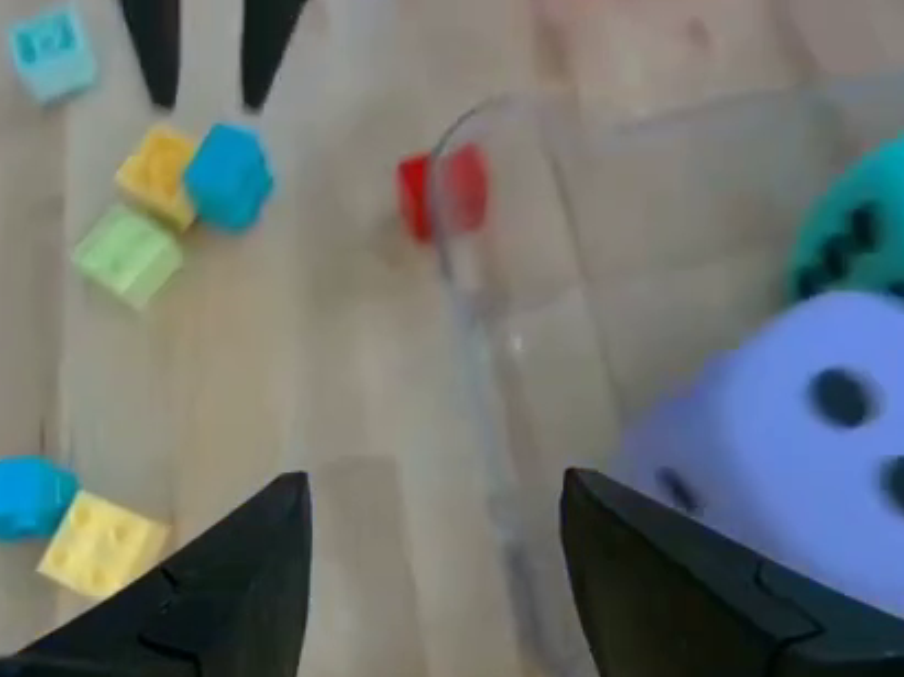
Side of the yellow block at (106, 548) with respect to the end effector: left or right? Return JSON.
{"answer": "left"}
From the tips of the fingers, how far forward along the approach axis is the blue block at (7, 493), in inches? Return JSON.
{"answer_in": 4.9}
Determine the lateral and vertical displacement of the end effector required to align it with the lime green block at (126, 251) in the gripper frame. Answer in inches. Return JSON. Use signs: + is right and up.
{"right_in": -4.6, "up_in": 0.2}
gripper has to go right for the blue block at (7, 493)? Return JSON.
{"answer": false}
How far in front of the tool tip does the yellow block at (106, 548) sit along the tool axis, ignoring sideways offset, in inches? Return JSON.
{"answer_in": 4.7}
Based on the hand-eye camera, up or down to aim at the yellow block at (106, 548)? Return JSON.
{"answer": "down"}
